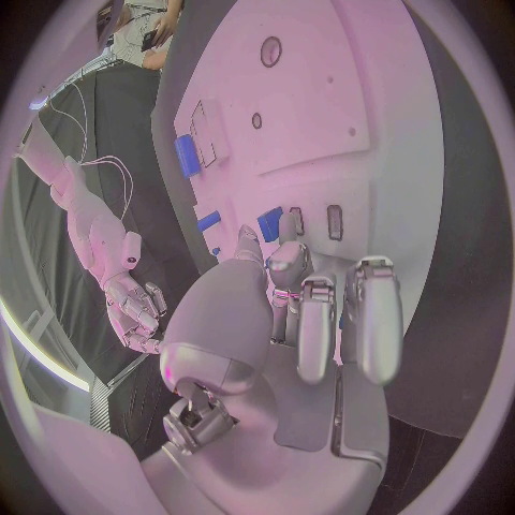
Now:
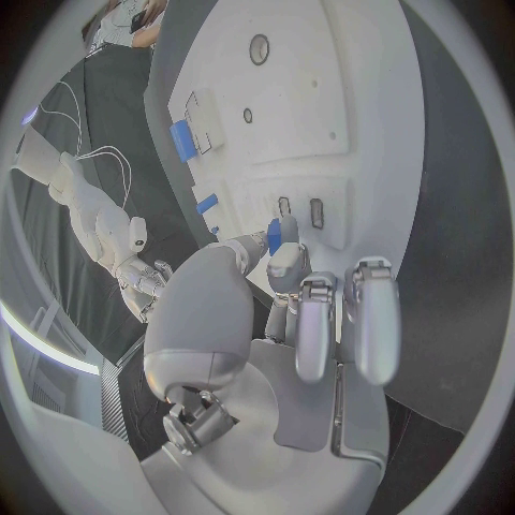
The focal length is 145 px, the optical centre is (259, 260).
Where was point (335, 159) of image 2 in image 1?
[354, 160]
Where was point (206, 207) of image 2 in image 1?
[207, 225]
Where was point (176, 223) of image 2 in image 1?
[176, 246]
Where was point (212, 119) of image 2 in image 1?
[218, 129]
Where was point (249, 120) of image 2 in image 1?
[258, 126]
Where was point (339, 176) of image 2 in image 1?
[359, 178]
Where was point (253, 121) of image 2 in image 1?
[263, 126]
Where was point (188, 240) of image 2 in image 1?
[188, 264]
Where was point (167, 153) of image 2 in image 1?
[170, 172]
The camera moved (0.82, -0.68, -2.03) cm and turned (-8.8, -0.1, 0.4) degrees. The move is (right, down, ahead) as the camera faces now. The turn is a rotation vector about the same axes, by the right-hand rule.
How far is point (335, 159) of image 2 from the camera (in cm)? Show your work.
Same point in image 1: (354, 160)
Lens distortion: too large to triangulate
Estimated depth ≈ 8.8 cm
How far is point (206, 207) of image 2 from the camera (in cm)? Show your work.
Same point in image 1: (207, 225)
Lens distortion: too large to triangulate
Estimated depth ≈ 22.4 cm
